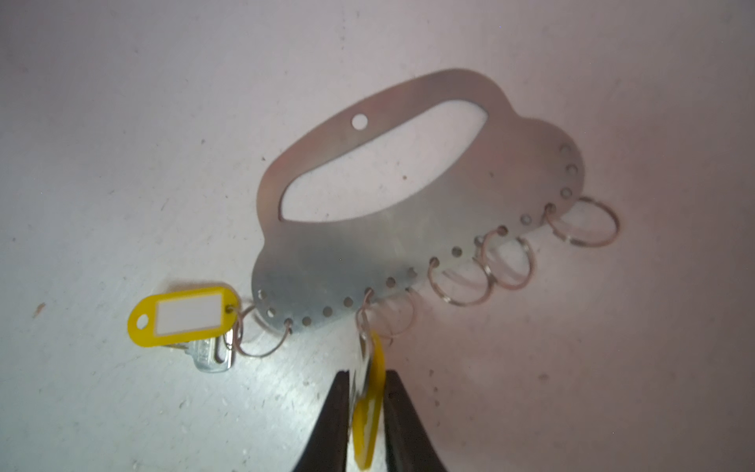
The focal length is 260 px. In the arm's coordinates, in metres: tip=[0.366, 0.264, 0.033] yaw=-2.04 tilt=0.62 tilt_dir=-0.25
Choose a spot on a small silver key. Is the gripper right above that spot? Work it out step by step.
Small silver key: pixel (210, 360)
Going straight down, the gripper lands at: (360, 383)
Offset right in the image ≈ -0.075 m
Offset up in the image ≈ 0.000 m
Image right, in the arm's axes = (cos(yaw), sin(yaw)) = (cos(-2.04), sin(-2.04)) = (-0.452, -0.892)
Image up, in the arm's axes = (-sin(yaw), cos(yaw)) = (0.892, -0.452)
Move = offset right * image right + offset up * image up = -0.075 * (-0.452, -0.892) + 0.000 * (0.892, -0.452) = (0.034, 0.067) m
Target = tip + move = (0.366, 0.264) + (0.034, 0.067) = (0.400, 0.331) m
Length of the move = sqrt(0.034^2 + 0.067^2) = 0.075 m
Lined up (within 0.02 m)? 0.075 >= 0.02, so no
